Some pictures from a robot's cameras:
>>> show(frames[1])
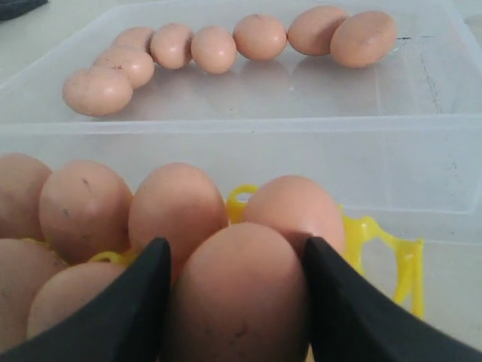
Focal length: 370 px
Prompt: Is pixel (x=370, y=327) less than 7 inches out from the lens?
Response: Yes

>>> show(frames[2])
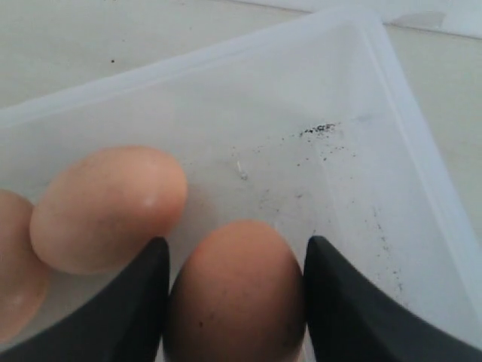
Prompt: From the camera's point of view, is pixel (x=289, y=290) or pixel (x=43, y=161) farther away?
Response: Pixel (x=43, y=161)

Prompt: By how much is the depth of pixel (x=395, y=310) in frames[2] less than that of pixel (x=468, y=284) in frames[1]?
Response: 3.7 inches

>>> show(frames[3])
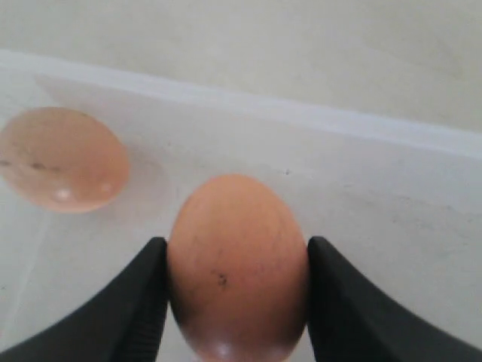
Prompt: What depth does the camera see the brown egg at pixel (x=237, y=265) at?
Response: 3.8 inches

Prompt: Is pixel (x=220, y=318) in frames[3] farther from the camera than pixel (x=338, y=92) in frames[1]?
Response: No

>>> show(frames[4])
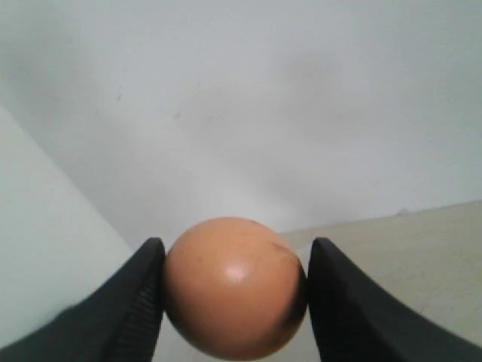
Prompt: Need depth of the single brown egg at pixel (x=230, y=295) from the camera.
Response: 3.7 inches

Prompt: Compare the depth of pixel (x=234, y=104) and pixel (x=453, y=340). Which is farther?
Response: Pixel (x=234, y=104)

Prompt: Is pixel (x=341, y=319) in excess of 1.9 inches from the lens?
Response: Yes

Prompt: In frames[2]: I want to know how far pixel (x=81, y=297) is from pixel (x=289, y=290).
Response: 3.6 inches

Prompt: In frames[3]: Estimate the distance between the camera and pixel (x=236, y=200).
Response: 4.2 inches

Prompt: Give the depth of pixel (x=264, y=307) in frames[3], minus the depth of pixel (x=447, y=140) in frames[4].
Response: -15.4 inches

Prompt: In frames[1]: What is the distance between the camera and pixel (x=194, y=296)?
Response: 3.7 inches

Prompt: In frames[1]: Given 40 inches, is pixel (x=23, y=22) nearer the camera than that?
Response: Yes

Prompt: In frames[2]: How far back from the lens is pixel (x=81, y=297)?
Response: 5.8 inches

